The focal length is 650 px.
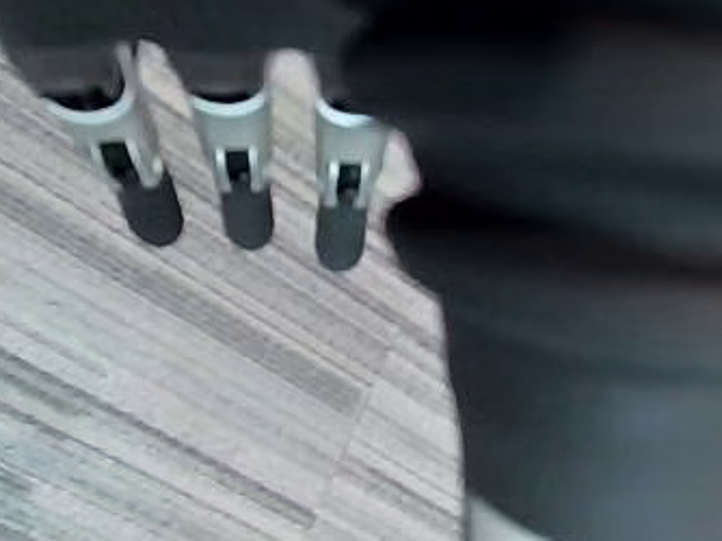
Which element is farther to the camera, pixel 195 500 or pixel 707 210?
pixel 195 500

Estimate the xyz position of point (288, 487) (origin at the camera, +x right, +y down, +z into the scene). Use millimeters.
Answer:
(-67, 197, 567)

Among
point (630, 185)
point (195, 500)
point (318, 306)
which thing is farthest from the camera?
point (318, 306)

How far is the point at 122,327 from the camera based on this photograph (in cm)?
54.5

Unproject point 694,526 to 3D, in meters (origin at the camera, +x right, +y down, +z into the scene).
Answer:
(0.060, 0.046, 0.114)

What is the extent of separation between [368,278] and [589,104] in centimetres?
56.7

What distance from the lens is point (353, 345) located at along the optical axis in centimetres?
62.8

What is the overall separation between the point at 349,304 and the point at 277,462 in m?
0.167

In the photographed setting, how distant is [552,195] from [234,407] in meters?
0.506

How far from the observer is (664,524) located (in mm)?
113

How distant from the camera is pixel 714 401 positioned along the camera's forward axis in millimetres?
104

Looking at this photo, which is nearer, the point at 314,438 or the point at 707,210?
the point at 707,210

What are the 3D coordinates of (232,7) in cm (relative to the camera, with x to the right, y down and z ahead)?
(-2.0, -4.0, 10.8)

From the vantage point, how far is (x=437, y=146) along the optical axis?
10.2 centimetres

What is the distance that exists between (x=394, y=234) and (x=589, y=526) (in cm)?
6.4

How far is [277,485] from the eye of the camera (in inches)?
22.18

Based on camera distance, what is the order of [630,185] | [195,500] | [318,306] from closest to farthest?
[630,185] → [195,500] → [318,306]

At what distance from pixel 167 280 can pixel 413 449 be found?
0.283 meters

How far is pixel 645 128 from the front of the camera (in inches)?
3.33

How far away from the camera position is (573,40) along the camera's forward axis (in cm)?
8.5

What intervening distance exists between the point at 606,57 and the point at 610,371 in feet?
0.150

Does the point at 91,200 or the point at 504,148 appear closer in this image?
the point at 504,148

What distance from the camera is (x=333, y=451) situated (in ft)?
1.943
